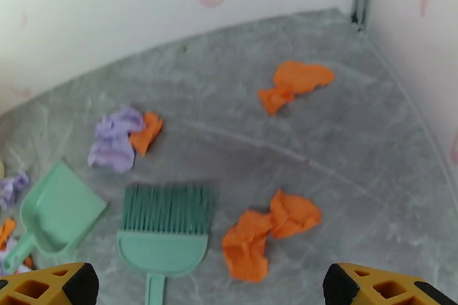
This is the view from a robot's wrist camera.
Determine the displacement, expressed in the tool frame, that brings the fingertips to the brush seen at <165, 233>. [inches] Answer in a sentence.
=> The fingertips will meet the brush seen at <165, 233> after a gripper-frame move of 2.2 inches left, 6.1 inches down and 6.9 inches forward.
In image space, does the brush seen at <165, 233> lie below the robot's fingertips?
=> No.
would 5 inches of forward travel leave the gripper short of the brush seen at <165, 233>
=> yes
